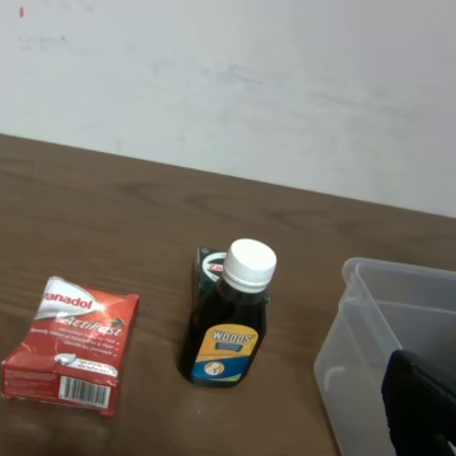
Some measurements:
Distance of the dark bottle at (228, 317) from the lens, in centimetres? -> 25.8
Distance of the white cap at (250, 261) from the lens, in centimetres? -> 24.5
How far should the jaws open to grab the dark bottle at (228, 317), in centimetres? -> 4.7
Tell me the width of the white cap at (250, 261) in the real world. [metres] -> 0.029
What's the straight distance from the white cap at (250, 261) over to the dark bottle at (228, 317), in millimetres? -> 40
